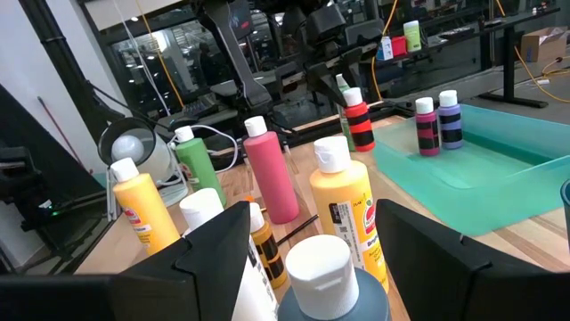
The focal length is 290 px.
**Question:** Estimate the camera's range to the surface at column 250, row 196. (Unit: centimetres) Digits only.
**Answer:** 54.6

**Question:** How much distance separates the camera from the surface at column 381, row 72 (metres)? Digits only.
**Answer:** 3.271

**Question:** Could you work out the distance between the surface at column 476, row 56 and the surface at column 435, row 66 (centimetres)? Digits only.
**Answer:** 57.8

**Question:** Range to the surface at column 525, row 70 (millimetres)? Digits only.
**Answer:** 3313

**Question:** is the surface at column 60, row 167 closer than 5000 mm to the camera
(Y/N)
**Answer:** Y.

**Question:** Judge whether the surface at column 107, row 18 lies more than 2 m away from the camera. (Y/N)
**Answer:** Y.

